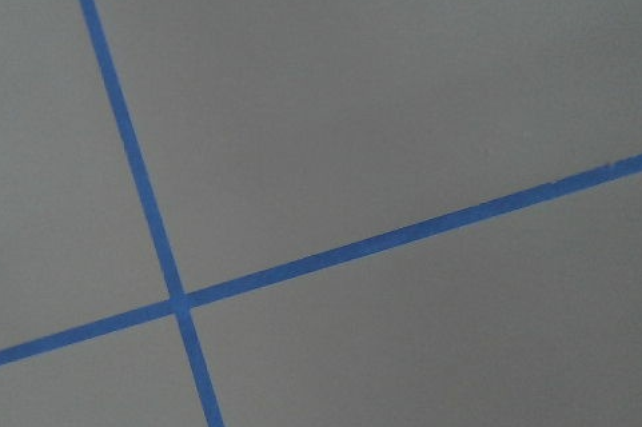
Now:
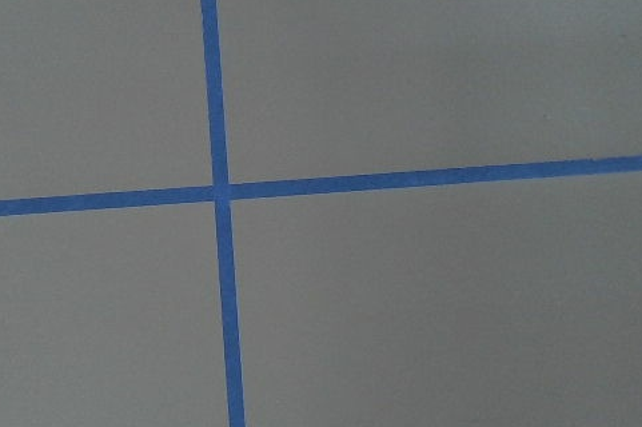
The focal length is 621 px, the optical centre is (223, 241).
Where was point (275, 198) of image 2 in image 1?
[233, 297]
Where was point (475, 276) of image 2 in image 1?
[456, 332]
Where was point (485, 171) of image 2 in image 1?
[438, 222]
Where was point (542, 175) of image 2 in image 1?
[500, 212]
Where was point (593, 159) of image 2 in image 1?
[550, 182]
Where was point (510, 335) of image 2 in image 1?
[510, 386]
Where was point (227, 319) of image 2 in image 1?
out of view
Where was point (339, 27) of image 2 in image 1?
[257, 116]
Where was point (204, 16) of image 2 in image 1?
[128, 139]
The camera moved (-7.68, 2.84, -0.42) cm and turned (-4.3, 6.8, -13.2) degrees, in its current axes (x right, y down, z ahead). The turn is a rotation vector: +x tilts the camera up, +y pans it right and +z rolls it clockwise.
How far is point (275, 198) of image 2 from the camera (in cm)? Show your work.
In image 1: (233, 297)
Lens distortion: small
Corrected for the turn = (233, 297) rotated by (4.3, -6.8, 13.2) degrees = (152, 243)
Shift in x = 152 - 275 = -123 px
Pixels from centre = 152 - 223 = -71 px
Depth = (focal length * move right - pixels from centre * move ahead) / shift = (621 * (-7.68) - (-71) * (-0.42)) / (-123) = (-4769.28 - 29.82) / (-123) = -4799.1 / (-123) = 39.0 cm
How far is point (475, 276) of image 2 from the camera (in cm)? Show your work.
In image 1: (456, 332)
Lens distortion: small
Corrected for the turn = (456, 332) rotated by (4.3, -6.8, 13.2) degrees = (354, 323)
Shift in x = 354 - 475 = -121 px
Pixels from centre = 354 - 223 = 131 px
Depth = (focal length * move right - pixels from centre * move ahead) / shift = (621 * (-7.68) - 131 * (-0.42)) / (-121) = (-4769.28 - (-55.02)) / (-121) = -4714.26 / (-121) = 39.0 cm
